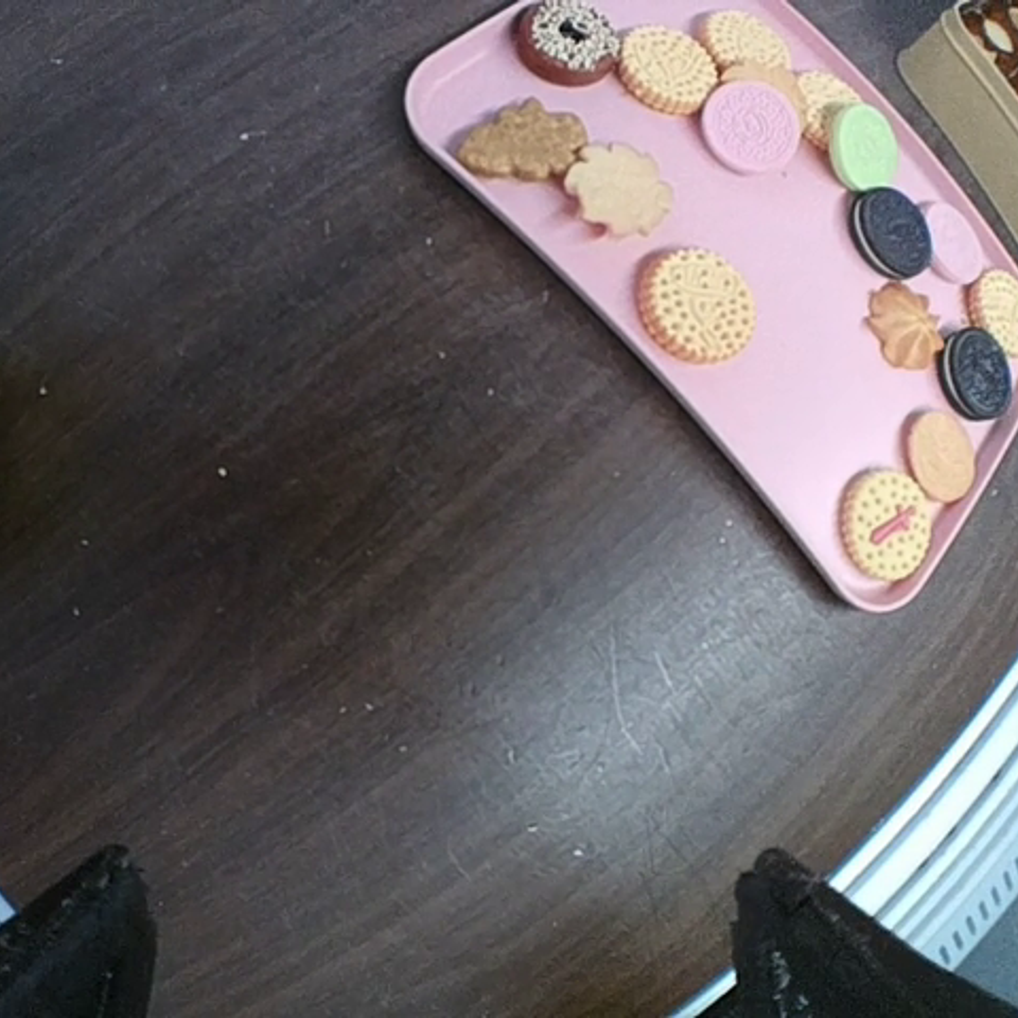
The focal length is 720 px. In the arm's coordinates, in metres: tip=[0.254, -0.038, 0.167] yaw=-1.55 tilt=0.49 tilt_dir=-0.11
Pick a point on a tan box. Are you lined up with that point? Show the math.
Tan box: at (949, 68)
Spot straight below the gripper: (412, 706)
Error right in the image ≈ 0.274 m
Error up in the image ≈ 0.308 m
Image right, in the arm's axes = (cos(yaw), sin(yaw)) = (cos(-1.55), sin(-1.55)) = (0.021, -1.000)
Image up, in the arm's axes = (-sin(yaw), cos(yaw)) = (1.000, 0.021)
Move = error right × image right + error up × image up = 0.274 × (0.021, -1.000) + 0.308 × (1.000, 0.021) = (0.314, -0.268) m
New position = tip + move = (0.254, -0.038) + (0.314, -0.268) = (0.568, -0.306) m
Distance to move = √(0.314² + (-0.268)²) = 0.413 m
Lined up (within 0.02 m)? 0.413 ≥ 0.02, so no
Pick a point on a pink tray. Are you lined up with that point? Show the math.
Pink tray: at (811, 408)
Spot straight below the gripper: (412, 706)
Error right in the image ≈ 0.165 m
Error up in the image ≈ 0.117 m
Image right, in the arm's axes = (cos(yaw), sin(yaw)) = (cos(-1.55), sin(-1.55)) = (0.021, -1.000)
Image up, in the arm's axes = (-sin(yaw), cos(yaw)) = (1.000, 0.021)
Move = error right × image right + error up × image up = 0.165 × (0.021, -1.000) + 0.117 × (1.000, 0.021) = (0.120, -0.163) m
New position = tip + move = (0.254, -0.038) + (0.120, -0.163) = (0.374, -0.201) m
Distance to move = √(0.120² + (-0.163)²) = 0.202 m
Lined up (within 0.02 m)? 0.202 ≥ 0.02, so no
